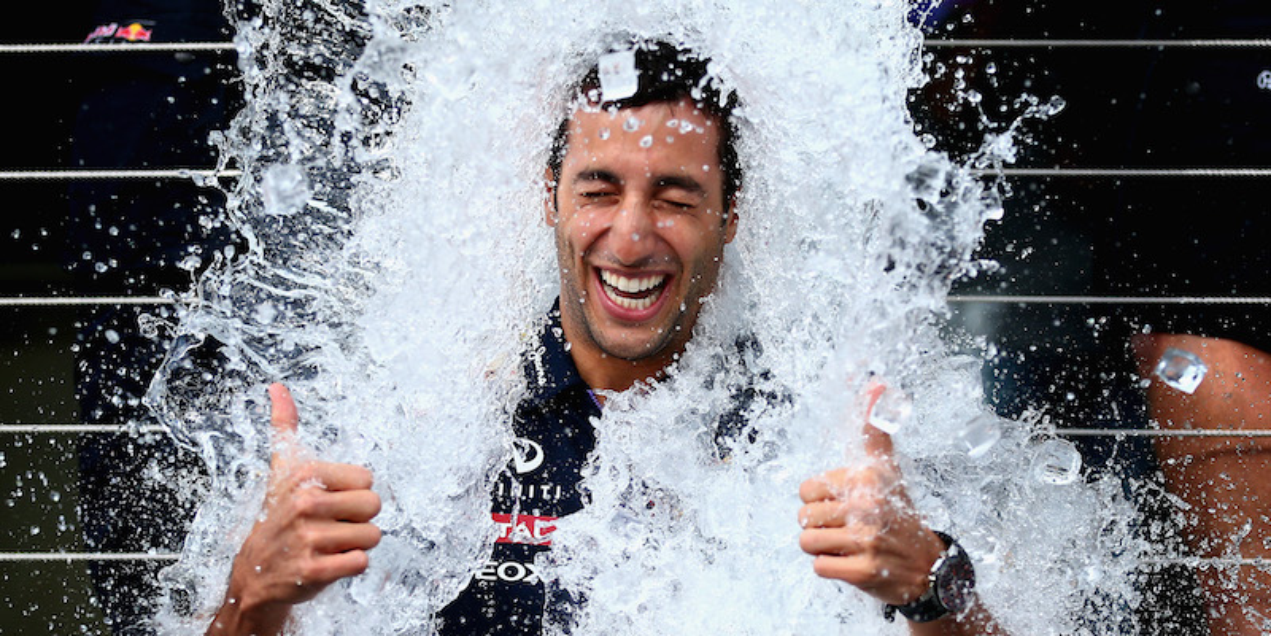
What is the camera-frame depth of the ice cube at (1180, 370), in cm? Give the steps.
Edges: (1158, 358), (1203, 380)
True size parallel to the image plane ≈ 10.7 cm
Size in pixels = sqrt((1203 - 1158)^2 + (380 - 358)^2) = 50 px
Focal length ≈ 1190 px
Depth = focal length * true size / size in pixels = 1190 * 10.7 / 50 = 254.7 cm
